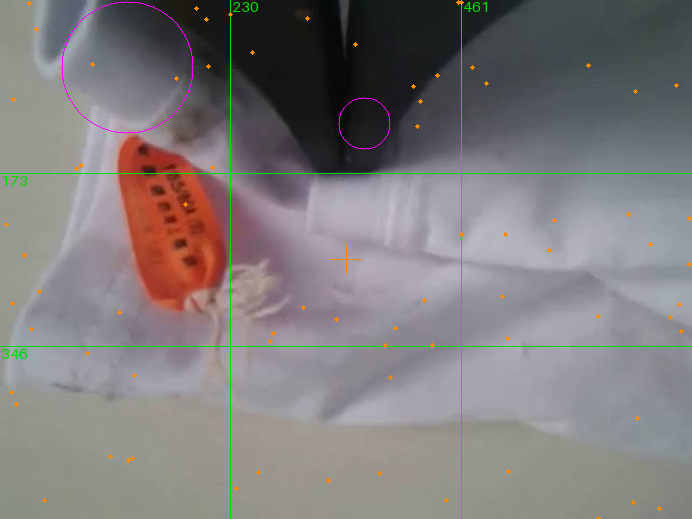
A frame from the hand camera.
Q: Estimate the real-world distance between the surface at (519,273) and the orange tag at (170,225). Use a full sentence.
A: The surface at (519,273) and the orange tag at (170,225) sit about 77 mm from each other.
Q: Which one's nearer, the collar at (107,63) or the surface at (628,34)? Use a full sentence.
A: Weighing the collar at (107,63) against the surface at (628,34) for camera distance, the nearer is the collar at (107,63).
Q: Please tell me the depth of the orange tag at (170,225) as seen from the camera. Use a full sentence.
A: The camera is separated from the orange tag at (170,225) by 109 mm.
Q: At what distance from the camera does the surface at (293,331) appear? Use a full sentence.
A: In camera coordinates, the surface at (293,331) has a depth of 121 mm.
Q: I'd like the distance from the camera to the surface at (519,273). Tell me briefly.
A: The scene depth at the surface at (519,273) is 123 mm.
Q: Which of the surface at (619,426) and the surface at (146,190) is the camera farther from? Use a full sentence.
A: Between the surface at (619,426) and the surface at (146,190), the object deeper in the scene is the surface at (619,426).
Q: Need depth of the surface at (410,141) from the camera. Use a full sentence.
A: The surface at (410,141) appears at a camera distance of 117 mm.
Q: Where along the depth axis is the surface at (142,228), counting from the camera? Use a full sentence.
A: The distance from the camera to the surface at (142,228) is 108 mm.
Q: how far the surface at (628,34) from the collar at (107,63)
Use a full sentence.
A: The direct distance between the surface at (628,34) and the collar at (107,63) works out to 109 mm.
